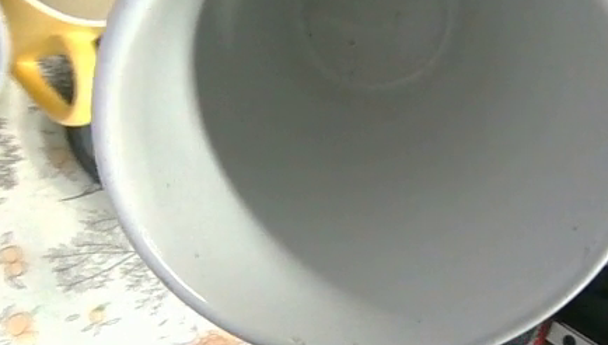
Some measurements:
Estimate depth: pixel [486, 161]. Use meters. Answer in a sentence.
It's roughly 0.112 meters from the lens.
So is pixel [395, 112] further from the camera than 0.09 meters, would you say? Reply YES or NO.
YES
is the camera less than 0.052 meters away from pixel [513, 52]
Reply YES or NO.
NO
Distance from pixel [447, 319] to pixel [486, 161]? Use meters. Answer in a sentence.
That's roughly 0.035 meters.
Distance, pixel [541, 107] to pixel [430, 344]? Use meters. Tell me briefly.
roughly 0.046 meters
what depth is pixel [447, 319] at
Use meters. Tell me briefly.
Close to 0.091 meters.
